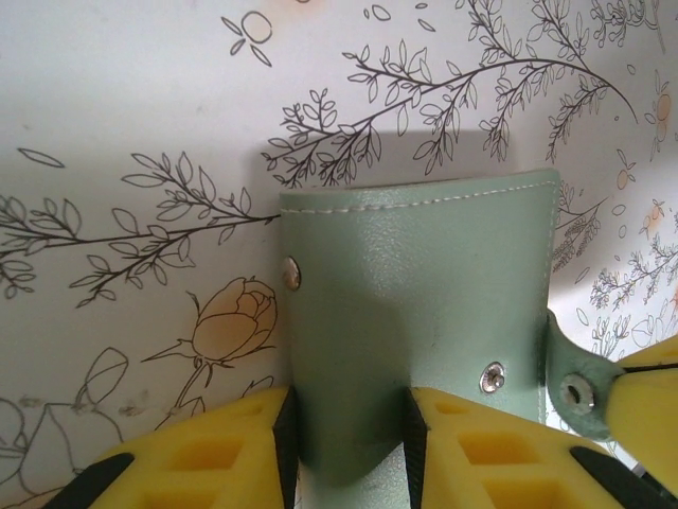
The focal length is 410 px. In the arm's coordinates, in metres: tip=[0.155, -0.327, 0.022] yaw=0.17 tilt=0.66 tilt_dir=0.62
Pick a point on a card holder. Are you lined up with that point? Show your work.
Card holder: pixel (425, 276)
Spot straight below the gripper: (350, 406)
Gap right in the image ≈ 0.012 m
Gap up in the image ≈ 0.030 m
Image right, in the arm's axes = (cos(yaw), sin(yaw)) = (cos(0.17), sin(0.17)) = (0.986, 0.169)
Image up, in the arm's axes = (-sin(yaw), cos(yaw)) = (-0.169, 0.986)
Move = gap right * image right + gap up * image up = 0.012 * (0.986, 0.169) + 0.030 * (-0.169, 0.986) = (0.007, 0.032) m
Goal = tip + move = (0.155, -0.327) + (0.007, 0.032) = (0.162, -0.295) m
Length of the move = sqrt(0.007^2 + 0.032^2) = 0.033 m
Lined up (within 0.02 m)? 0.033 >= 0.02, so no
